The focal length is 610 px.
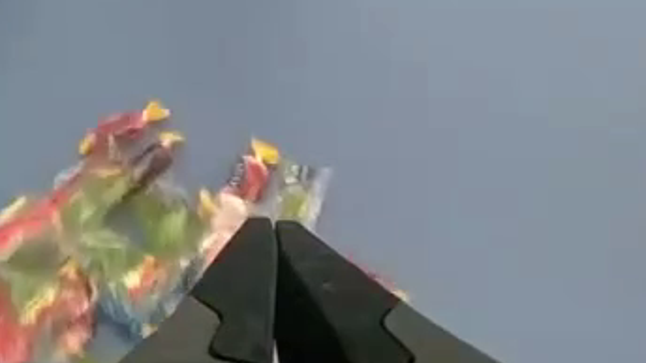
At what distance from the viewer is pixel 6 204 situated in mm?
331

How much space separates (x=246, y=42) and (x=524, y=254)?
0.20 m

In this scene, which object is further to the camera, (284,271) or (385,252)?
(385,252)

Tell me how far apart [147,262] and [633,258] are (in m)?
0.23

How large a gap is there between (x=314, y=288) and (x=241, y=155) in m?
0.27

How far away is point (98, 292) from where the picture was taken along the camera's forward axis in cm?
29.0

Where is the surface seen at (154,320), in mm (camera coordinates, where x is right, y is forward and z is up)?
(-81, 287, -67)

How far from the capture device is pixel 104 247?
0.982 feet

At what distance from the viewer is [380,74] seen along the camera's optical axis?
0.37 metres

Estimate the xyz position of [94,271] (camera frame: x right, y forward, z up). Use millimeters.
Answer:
(-114, 293, -45)

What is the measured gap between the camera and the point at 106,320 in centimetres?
29.2

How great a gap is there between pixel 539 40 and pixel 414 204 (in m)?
0.13

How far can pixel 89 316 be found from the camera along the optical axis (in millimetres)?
289

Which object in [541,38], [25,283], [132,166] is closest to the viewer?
[25,283]

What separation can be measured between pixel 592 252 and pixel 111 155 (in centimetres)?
25.1

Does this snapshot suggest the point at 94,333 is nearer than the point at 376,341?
No

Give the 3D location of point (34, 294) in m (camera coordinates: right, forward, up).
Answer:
(-0.140, 0.281, -0.055)

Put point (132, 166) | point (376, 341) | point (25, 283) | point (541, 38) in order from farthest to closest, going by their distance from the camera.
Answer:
point (541, 38) > point (132, 166) > point (25, 283) > point (376, 341)

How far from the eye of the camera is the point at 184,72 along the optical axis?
376mm

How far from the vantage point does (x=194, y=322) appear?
67 mm

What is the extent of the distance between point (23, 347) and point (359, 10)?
0.28 metres

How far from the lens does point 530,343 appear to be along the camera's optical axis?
28.5cm

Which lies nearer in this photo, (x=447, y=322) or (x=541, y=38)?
(x=447, y=322)
